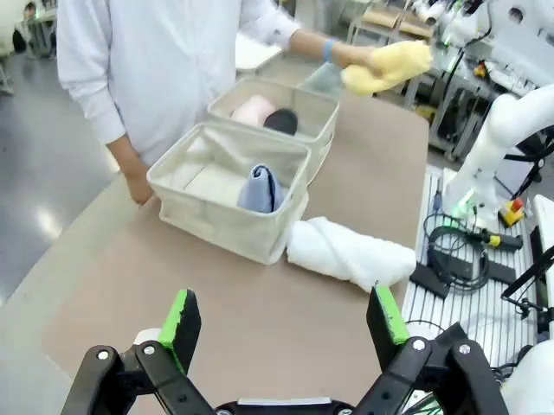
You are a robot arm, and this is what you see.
The image puts the point at [224, 310] at a depth of 53.6 centimeters.
The image puts the white roll near [351, 252] at a depth of 54.4 centimeters.
The image puts the point at [516, 258] at a depth of 81.4 centimeters.
The image puts the point at [325, 113] at a depth of 81.4 centimeters.
The image puts the point at [451, 76] at a depth of 186.0 centimeters.
The image puts the point at [51, 228] at a depth of 162.4 centimeters.
The point at [158, 191] has a depth from the camera of 57.7 centimeters.
The camera depth at the point at [89, 275] is 55.0 centimeters.
